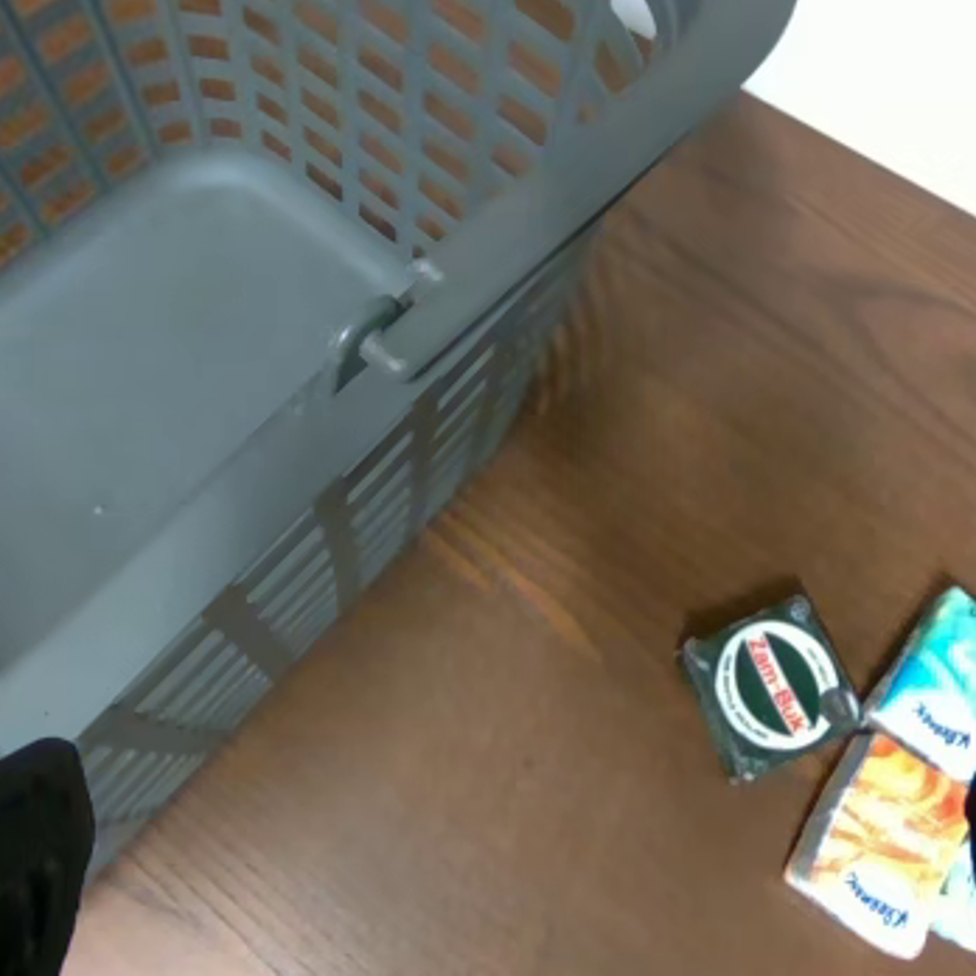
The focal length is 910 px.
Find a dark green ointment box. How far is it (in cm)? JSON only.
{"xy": [769, 677], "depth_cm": 40.1}
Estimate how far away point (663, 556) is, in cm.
44.2
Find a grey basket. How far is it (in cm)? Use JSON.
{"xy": [214, 192], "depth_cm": 46.8}
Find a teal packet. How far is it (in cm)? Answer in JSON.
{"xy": [954, 691], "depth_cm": 39.9}
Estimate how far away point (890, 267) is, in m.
0.517
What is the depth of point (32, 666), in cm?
13.8
